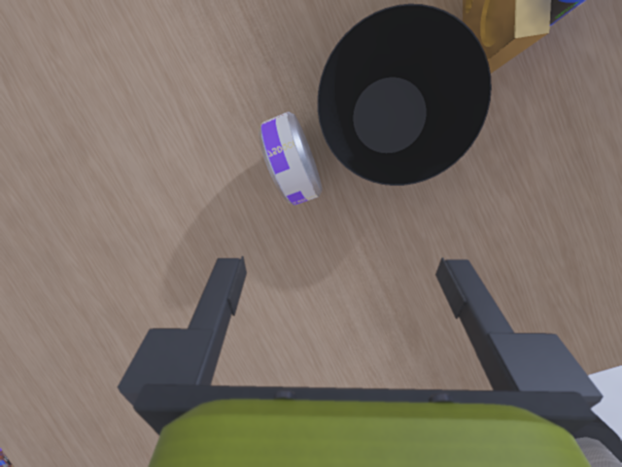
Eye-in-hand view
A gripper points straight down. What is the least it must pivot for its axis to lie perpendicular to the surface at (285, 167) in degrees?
About 11°
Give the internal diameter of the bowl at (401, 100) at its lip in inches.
About 5.5in
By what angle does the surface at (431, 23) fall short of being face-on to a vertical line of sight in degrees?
About 71°
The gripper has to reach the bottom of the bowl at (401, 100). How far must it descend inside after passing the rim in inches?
About 2.4in
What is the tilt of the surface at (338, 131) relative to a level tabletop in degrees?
About 59°
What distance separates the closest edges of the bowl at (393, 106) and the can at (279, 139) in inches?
About 0.8in
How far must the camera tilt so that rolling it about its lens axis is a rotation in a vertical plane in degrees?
About 77°
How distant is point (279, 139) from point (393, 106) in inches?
About 5.4in
